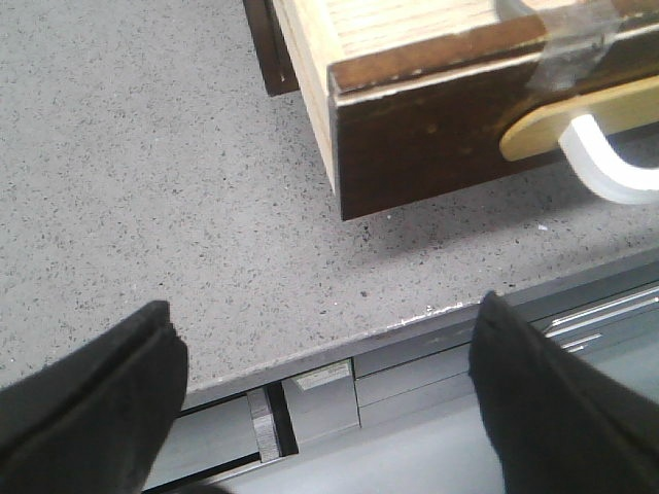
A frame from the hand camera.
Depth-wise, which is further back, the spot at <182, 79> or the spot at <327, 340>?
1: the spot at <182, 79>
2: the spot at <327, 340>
1: the spot at <182, 79>
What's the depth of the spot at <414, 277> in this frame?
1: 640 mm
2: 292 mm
2: 292 mm
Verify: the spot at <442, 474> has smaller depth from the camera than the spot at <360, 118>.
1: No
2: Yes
1: No
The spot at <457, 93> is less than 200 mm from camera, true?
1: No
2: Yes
2: Yes
